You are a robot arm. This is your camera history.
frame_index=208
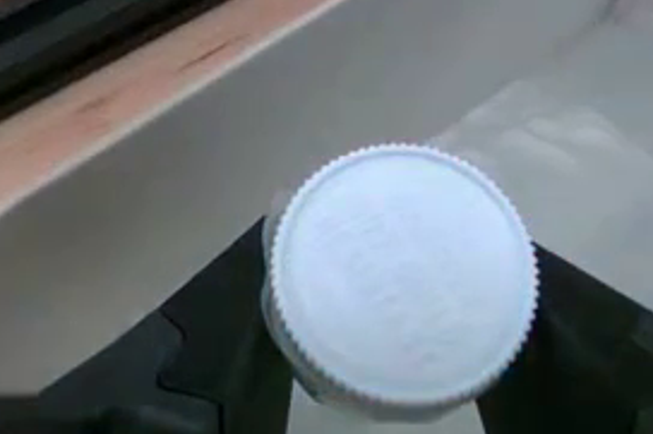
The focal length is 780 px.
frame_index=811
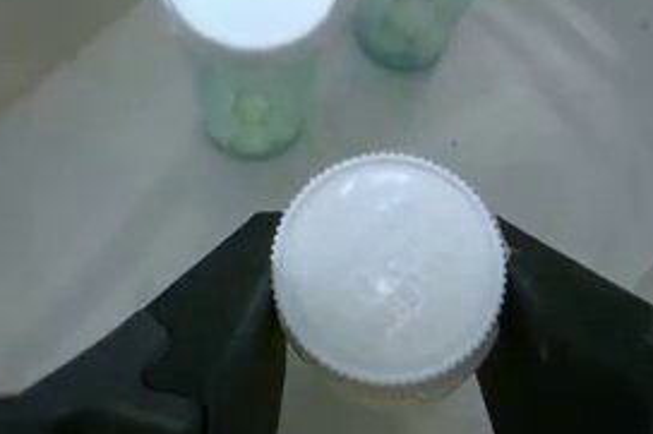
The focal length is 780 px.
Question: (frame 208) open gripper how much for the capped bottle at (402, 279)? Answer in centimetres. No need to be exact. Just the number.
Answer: 3

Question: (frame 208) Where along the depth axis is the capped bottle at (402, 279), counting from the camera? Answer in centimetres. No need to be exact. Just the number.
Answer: 8

